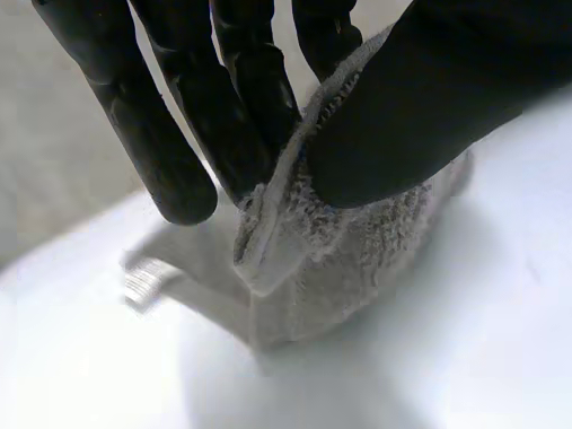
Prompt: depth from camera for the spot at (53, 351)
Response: about 0.402 m

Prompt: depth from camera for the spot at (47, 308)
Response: about 0.473 m

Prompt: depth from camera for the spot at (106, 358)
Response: about 0.370 m

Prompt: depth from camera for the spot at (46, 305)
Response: about 0.482 m

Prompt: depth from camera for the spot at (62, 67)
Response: about 0.569 m

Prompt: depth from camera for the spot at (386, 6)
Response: about 0.684 m

